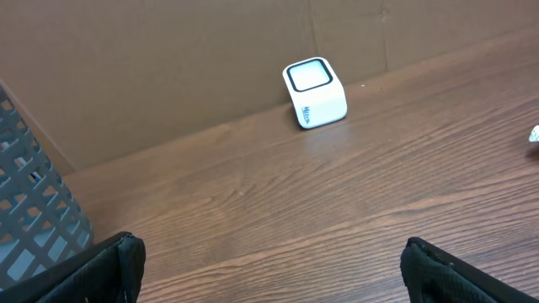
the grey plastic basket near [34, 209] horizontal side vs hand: left
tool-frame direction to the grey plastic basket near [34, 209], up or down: down
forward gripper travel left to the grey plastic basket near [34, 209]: 0.14 m
